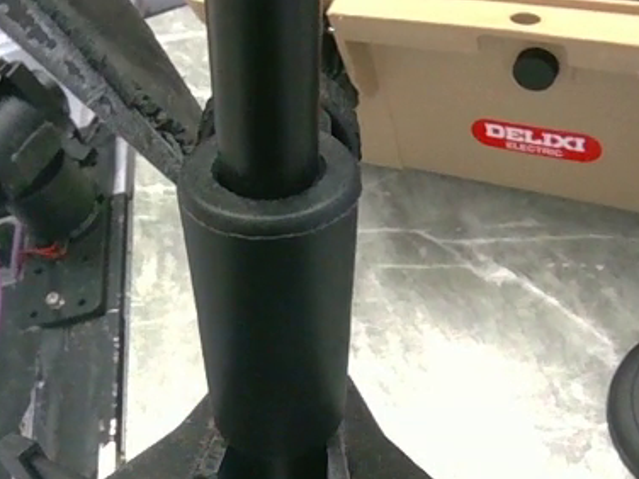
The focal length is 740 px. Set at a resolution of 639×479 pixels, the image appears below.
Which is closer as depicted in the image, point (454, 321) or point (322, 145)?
point (322, 145)

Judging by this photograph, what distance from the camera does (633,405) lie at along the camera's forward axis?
1.304 feet

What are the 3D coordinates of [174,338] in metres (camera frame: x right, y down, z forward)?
(-0.102, 0.071, 0.517)

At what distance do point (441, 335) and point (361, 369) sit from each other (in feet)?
0.180

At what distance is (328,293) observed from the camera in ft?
0.264

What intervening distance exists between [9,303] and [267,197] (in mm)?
546

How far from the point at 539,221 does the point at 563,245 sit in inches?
0.98

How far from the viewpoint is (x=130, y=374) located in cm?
50.9

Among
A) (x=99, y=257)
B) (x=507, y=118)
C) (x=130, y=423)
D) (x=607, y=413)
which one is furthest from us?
(x=99, y=257)

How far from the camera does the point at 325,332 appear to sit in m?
0.084

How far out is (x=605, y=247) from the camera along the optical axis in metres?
0.472

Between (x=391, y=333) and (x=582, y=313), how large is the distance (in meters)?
0.118

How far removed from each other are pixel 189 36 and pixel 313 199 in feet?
2.238

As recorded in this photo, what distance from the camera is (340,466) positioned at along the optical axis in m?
0.092

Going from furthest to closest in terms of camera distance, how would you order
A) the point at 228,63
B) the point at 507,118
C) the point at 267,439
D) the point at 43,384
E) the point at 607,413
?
the point at 43,384 > the point at 507,118 > the point at 607,413 > the point at 267,439 > the point at 228,63

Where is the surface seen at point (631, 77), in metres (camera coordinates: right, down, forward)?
(0.154, -0.080, 0.371)

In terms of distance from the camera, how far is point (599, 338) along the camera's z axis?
437 mm

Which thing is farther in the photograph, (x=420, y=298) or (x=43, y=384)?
(x=43, y=384)

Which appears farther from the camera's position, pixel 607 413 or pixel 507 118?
pixel 507 118

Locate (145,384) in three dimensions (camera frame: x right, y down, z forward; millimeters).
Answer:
(-120, 100, 501)

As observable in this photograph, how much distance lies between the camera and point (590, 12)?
348 millimetres

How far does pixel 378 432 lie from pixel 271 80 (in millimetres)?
59

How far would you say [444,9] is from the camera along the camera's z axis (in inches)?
14.78
